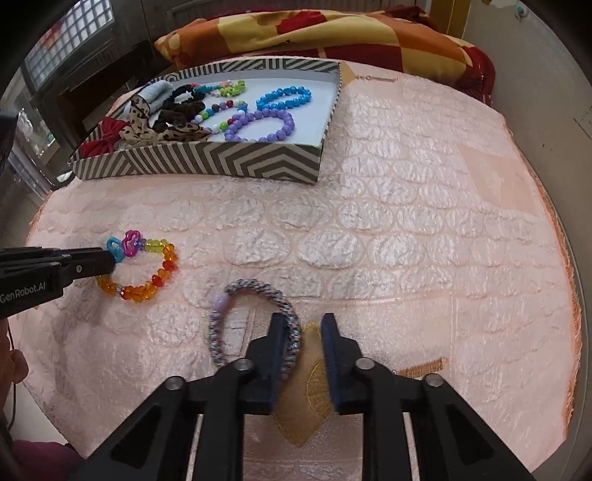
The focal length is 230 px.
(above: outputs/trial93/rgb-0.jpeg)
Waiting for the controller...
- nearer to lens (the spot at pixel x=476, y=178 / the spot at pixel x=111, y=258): the spot at pixel x=111, y=258
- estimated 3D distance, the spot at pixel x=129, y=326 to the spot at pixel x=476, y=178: 34.0 cm
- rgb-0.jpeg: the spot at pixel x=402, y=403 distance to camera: 6.2 cm
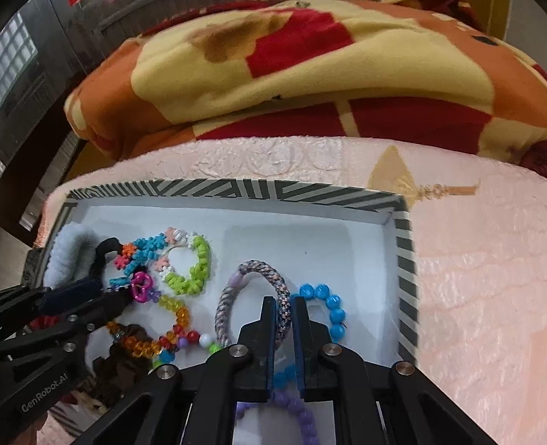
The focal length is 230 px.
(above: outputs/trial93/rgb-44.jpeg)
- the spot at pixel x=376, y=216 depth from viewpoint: 14.7 cm
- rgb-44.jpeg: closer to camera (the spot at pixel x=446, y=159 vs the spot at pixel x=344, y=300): the spot at pixel x=344, y=300
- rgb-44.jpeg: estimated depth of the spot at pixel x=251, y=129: 19.0 cm
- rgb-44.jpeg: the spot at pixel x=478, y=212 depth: 14.1 cm
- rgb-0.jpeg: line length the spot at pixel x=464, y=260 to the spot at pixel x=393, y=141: 13.3 cm
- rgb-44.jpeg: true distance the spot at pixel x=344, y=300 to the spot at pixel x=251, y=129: 15.3 cm
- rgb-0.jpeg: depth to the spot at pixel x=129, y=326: 12.0 cm
